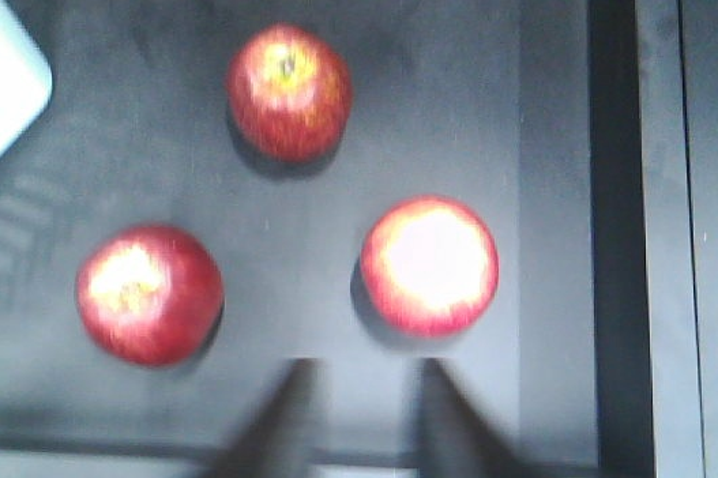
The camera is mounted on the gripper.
**How wide is the apple at (149, 288), for grasping purposes?**
0.07 m.

**What depth does the camera see the apple at (149, 288) at?**
0.33 m.

